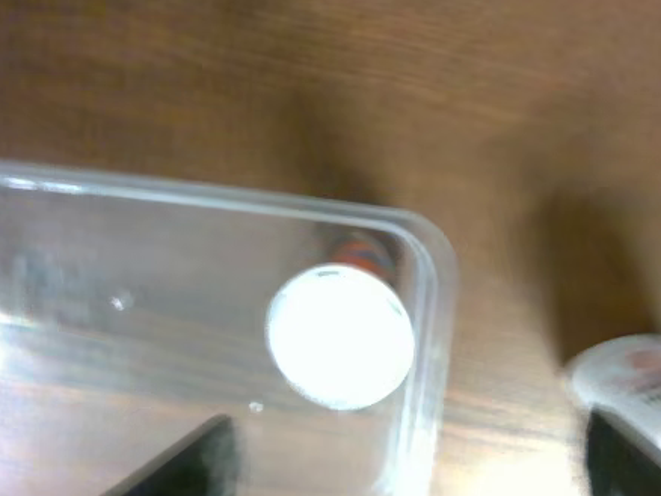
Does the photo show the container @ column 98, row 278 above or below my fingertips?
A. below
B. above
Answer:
B
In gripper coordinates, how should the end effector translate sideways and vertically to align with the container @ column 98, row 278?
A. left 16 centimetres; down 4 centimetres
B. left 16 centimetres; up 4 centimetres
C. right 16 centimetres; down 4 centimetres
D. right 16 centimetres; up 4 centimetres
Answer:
A
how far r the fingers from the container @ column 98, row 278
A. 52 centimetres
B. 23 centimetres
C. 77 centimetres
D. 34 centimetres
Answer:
B
